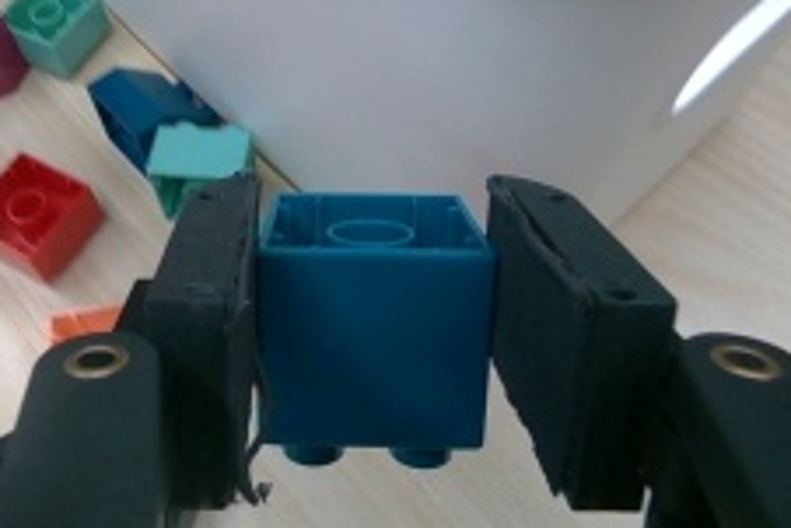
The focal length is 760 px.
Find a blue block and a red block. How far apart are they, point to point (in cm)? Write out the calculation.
Blue block: at (372, 260), depth ≈ 9.2 cm
Red block: at (33, 218), depth ≈ 24.9 cm
Difference in the image plane ≈ 9.8 cm
Depth difference = 24.9 - 9.2 = 15.7 cm
Total distance = √(difference in the image plane² + depth difference²) = √(9.8² + 15.7²) = 18.5 cm
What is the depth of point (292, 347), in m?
0.095
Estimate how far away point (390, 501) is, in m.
0.215
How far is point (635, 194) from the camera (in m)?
0.228
